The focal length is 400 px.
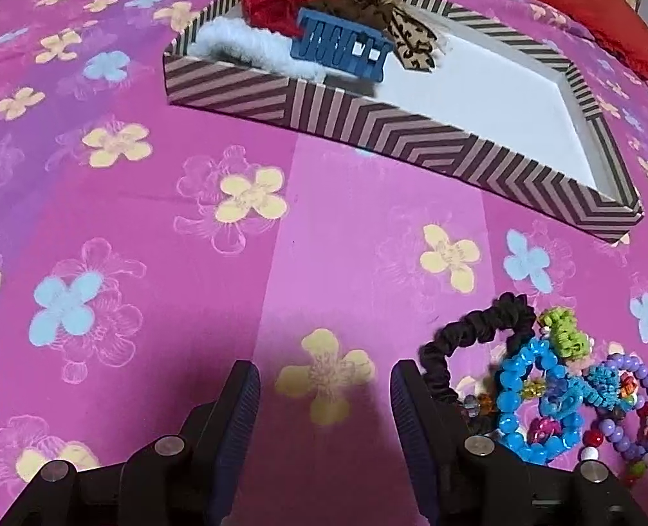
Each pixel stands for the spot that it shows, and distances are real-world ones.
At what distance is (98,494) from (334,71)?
0.280 m

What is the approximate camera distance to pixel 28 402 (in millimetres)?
125

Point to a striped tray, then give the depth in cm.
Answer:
[391,127], 20.7 cm

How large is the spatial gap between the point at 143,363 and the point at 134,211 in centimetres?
7.8

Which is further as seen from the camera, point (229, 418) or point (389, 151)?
point (389, 151)

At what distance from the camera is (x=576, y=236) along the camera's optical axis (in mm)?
232

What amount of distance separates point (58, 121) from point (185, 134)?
93mm

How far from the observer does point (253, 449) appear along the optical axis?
0.138m

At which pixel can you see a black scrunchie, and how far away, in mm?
(481, 333), 173 mm

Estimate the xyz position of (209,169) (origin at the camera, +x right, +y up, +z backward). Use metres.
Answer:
(-0.061, 0.050, -0.202)

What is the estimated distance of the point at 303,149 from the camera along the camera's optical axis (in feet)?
0.723

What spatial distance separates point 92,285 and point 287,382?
0.098 meters

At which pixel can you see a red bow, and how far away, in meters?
[282,2], 0.278 meters

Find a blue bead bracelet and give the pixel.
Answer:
[533,404]

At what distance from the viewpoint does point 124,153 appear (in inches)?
7.79

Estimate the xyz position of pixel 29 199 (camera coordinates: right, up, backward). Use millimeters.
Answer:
(-162, 36, -172)

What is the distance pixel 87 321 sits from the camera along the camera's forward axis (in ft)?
0.490

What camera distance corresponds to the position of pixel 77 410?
13.0 centimetres

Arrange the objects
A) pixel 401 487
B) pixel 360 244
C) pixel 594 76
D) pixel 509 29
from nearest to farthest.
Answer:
pixel 401 487 → pixel 360 244 → pixel 509 29 → pixel 594 76

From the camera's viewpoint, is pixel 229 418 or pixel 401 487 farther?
pixel 401 487

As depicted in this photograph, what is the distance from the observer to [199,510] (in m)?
0.064
